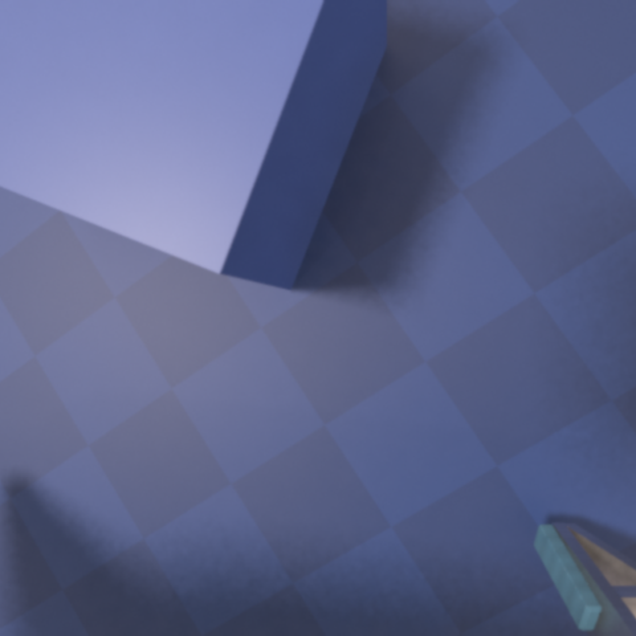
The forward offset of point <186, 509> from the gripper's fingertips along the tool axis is 0.6 inches.
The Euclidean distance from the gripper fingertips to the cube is 2.5 inches.
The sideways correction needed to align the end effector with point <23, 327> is 1.5 inches left.
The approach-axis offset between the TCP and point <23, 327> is 1.4 inches.
